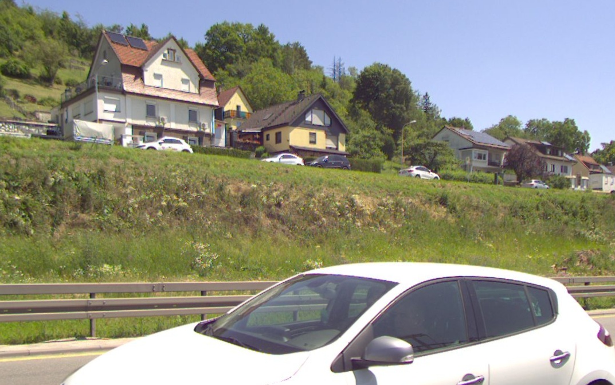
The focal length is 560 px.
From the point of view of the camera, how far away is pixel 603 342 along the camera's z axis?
163 inches

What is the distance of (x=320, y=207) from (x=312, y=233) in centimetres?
350

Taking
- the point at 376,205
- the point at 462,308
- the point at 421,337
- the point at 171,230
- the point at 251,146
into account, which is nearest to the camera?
the point at 421,337

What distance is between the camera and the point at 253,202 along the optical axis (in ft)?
98.0

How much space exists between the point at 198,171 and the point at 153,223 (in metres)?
7.98

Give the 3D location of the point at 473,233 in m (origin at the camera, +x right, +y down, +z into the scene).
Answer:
(11.32, 2.79, 39.44)

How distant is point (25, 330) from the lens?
864 cm

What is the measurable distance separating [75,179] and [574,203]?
44010 millimetres

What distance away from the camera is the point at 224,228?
26389 mm

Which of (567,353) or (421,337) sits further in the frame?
(567,353)

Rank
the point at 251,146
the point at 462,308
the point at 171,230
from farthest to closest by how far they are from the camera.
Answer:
the point at 251,146 > the point at 171,230 > the point at 462,308

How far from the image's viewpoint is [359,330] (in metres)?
3.62

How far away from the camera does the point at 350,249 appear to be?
2960 cm

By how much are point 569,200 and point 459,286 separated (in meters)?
53.5

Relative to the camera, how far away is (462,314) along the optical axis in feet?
11.7

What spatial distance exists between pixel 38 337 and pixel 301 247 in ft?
66.2

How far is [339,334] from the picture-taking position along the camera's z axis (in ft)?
12.1

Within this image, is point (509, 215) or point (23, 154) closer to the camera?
point (23, 154)

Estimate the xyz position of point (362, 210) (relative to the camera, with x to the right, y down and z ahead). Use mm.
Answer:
(3469, 1171, 36319)

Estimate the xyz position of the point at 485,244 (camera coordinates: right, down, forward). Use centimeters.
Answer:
(1172, 332, 3805)

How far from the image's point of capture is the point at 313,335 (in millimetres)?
3726

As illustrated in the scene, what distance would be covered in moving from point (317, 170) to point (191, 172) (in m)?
12.8

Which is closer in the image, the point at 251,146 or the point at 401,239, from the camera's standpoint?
the point at 401,239
